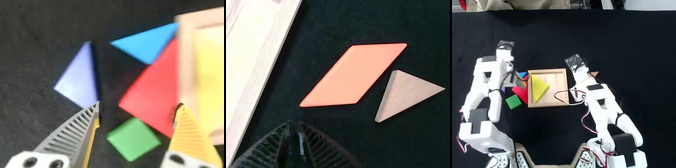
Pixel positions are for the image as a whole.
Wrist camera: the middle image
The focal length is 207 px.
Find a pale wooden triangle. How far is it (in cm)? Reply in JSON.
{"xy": [406, 93], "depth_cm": 13.5}
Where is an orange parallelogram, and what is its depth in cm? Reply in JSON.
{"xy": [353, 75], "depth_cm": 13.1}
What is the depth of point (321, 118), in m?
0.137
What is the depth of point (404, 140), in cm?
14.4
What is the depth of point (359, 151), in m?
0.142
